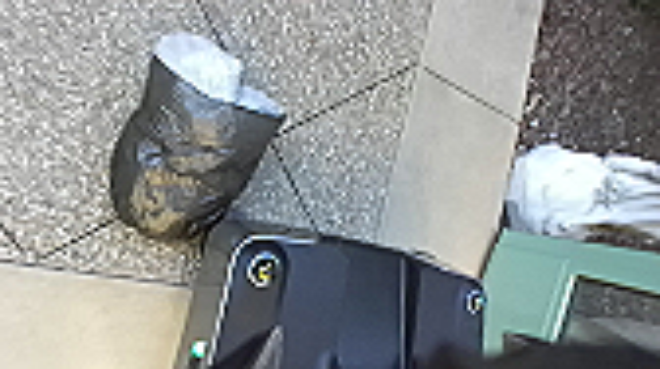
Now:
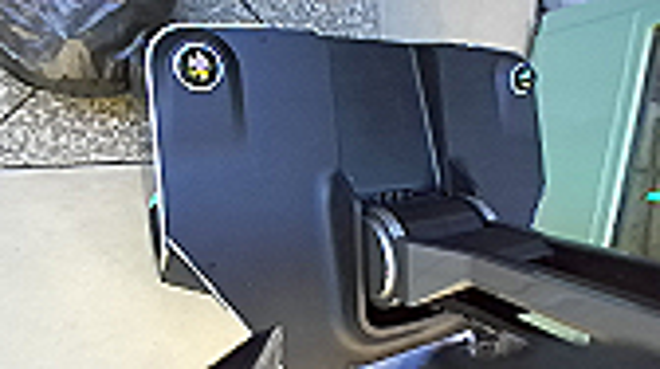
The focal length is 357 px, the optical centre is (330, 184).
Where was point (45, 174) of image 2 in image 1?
[102, 281]
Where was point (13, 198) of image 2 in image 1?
[69, 295]
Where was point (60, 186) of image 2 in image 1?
[107, 292]
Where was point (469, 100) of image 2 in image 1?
[435, 313]
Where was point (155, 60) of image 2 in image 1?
[237, 260]
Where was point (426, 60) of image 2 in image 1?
[411, 275]
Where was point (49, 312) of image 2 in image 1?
out of view
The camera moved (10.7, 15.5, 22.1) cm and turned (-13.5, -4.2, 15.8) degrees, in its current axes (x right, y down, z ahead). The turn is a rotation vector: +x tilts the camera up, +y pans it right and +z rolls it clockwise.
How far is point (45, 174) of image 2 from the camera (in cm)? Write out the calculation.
Match in image 1: (102, 281)
Lens distortion: small
With the camera's turn undone = (102, 281) rotated by (13.5, 4.2, -15.8) degrees = (168, 243)
Shift in x = 168 − 45 = 123 px
Pixels from centre = 168 − 330 = -162 px
Depth = (focal length × move right − pixels from centre × move ahead) / shift = (357 × 10.7 − (-162) × 22.1) / 123 = (3819.9 − (-3580.2)) / 123 = 7400.1 / 123 = 60.2 cm
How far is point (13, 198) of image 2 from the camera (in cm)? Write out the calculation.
Match in image 1: (69, 295)
Lens distortion: small
With the camera's turn undone = (69, 295) rotated by (13.5, 4.2, -15.8) degrees = (146, 261)
Shift in x = 146 − 13 = 133 px
Pixels from centre = 146 − 330 = -184 px
Depth = (focal length × move right − pixels from centre × move ahead) / shift = (357 × 10.7 − (-184) × 22.1) / 133 = (3819.9 − (-4066.4)) / 133 = 7886.3 / 133 = 59.3 cm
